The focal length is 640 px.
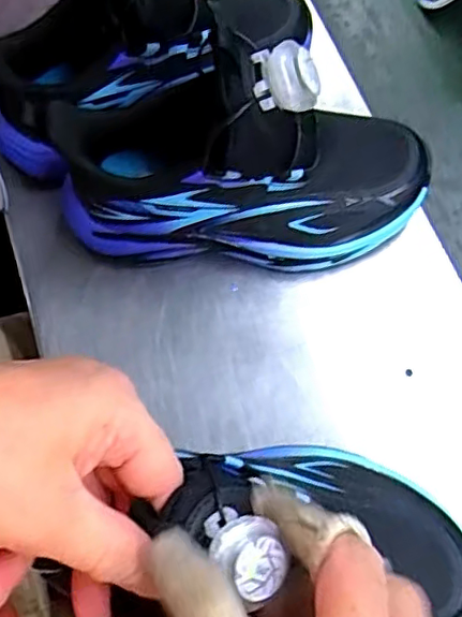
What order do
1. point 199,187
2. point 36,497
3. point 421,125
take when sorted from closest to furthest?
point 36,497 → point 199,187 → point 421,125

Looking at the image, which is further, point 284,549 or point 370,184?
point 370,184

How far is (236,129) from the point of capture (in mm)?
267

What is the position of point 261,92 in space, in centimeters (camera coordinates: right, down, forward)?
(1.3, -9.4, 27.2)

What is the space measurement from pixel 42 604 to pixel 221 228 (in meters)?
0.238

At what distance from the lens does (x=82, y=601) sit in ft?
0.790

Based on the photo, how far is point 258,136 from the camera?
0.912 ft

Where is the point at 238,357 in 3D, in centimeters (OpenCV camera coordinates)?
(0.4, 2.7, 35.3)

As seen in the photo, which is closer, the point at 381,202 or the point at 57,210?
the point at 381,202

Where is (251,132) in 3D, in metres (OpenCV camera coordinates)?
(0.009, -0.076, 0.273)

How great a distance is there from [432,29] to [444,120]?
0.269 feet

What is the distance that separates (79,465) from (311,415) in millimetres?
164

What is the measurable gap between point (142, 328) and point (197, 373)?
0.140 feet

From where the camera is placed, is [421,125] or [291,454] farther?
[421,125]

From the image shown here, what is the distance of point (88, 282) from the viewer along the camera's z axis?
37.6 cm

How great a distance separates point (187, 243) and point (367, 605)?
0.684 feet

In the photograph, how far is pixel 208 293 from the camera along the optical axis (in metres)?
0.368

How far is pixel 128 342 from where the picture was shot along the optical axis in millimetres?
364

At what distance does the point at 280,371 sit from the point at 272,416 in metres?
0.025

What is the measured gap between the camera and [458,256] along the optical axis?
39.2 centimetres

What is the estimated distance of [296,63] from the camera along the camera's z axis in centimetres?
26.9

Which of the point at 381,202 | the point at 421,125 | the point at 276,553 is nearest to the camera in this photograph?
the point at 276,553

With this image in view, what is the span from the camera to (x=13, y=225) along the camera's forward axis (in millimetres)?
385
